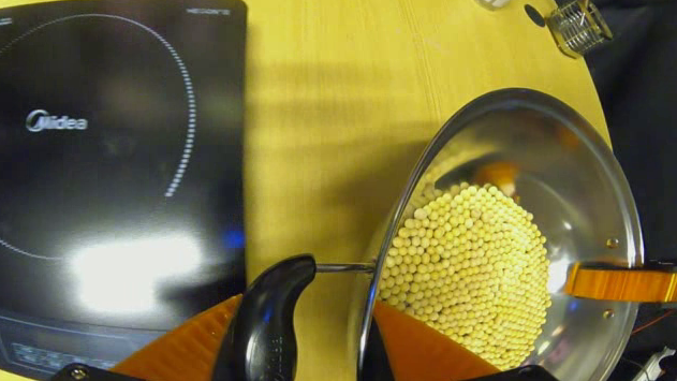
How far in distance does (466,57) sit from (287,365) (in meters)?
0.419

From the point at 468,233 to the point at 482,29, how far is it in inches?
14.05

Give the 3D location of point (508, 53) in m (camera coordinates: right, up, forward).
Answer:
(0.255, 0.219, 0.421)

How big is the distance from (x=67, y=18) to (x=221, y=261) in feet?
0.819

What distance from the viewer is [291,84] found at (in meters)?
0.292

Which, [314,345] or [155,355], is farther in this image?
[314,345]

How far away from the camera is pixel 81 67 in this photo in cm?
18.1

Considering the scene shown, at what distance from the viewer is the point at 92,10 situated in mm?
184

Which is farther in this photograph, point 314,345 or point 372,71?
point 372,71

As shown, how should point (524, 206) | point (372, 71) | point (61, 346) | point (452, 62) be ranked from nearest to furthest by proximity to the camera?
point (61, 346) < point (524, 206) < point (372, 71) < point (452, 62)

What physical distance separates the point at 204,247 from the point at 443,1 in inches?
17.77

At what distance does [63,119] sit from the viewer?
175mm

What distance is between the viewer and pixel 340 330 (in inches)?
10.45

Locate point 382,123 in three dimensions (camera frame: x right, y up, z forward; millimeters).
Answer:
(42, 71, 318)

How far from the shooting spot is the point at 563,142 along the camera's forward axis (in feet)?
0.755

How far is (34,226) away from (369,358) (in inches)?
8.62

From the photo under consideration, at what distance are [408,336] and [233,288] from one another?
0.129 metres

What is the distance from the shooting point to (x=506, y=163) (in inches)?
9.57

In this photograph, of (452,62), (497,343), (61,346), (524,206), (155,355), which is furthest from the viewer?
(452,62)

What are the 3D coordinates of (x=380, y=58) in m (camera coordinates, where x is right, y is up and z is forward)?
(0.046, 0.155, 0.333)

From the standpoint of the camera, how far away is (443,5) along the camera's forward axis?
0.391 metres

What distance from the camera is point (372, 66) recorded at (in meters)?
0.328
